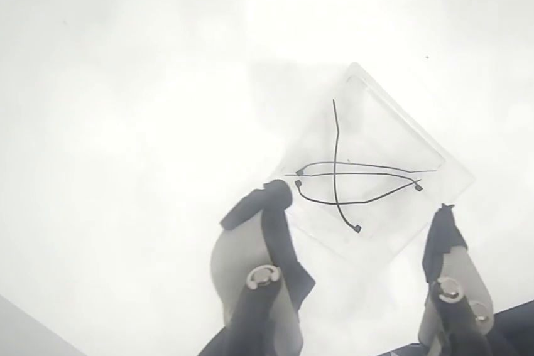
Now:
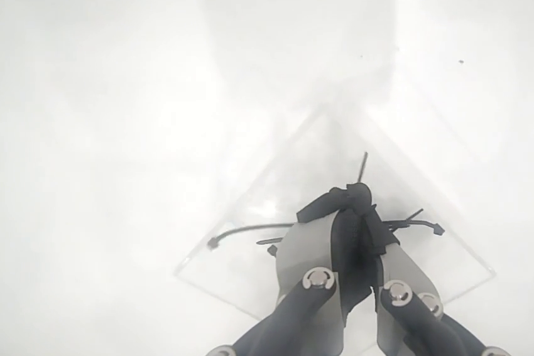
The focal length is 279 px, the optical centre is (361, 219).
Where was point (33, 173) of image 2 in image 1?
[129, 146]
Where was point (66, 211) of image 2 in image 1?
[146, 176]
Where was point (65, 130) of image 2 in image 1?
[160, 112]
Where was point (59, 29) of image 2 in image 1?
[171, 43]
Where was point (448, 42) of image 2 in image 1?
[417, 44]
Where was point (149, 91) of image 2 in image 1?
[223, 82]
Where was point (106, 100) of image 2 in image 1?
[192, 89]
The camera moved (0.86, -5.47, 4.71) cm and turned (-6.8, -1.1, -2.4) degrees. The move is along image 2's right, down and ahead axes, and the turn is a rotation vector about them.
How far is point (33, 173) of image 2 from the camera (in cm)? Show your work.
Same point in image 1: (129, 146)
Lens distortion: small
Corrected for the turn = (129, 146) rotated by (6.8, 1.1, 2.4) degrees = (133, 101)
Disparity in x = 133 - 33 = 100 px
Pixels from centre = 133 - 361 = -228 px
Depth = (focal length * move right - pixels from centre * move ahead) / disparity = (279 * 0.86 - (-228) * 4.71) / 100 = (239.94 - (-1073.88)) / 100 = 1313.82 / 100 = 13.1 cm
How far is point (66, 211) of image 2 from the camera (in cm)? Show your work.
Same point in image 1: (146, 176)
Lens distortion: small
Corrected for the turn = (146, 176) rotated by (6.8, 1.1, 2.4) degrees = (151, 133)
Disparity in x = 151 - 66 = 85 px
Pixels from centre = 151 - 361 = -210 px
Depth = (focal length * move right - pixels from centre * move ahead) / disparity = (279 * 0.86 - (-210) * 4.71) / 85 = (239.94 - (-989.1)) / 85 = 1229.04 / 85 = 14.5 cm
